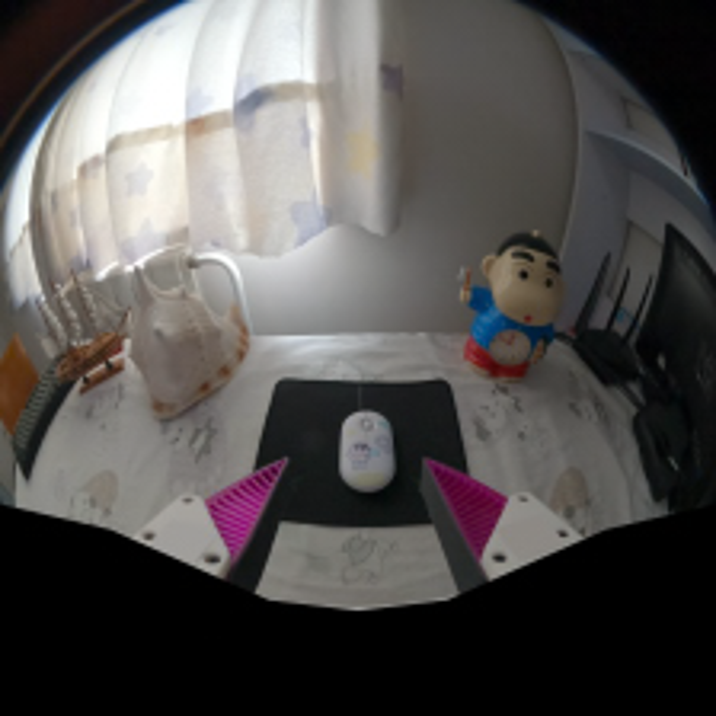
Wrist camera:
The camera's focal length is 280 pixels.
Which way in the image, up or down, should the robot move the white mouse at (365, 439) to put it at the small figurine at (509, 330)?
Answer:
Up.
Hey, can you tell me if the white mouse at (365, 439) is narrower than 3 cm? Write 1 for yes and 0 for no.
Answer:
0
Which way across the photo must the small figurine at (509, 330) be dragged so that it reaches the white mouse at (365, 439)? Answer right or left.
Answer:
Left.
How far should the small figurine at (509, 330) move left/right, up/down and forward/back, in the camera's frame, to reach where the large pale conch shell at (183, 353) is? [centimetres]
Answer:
Left: 43.6 cm, down: 3.2 cm and back: 4.2 cm.
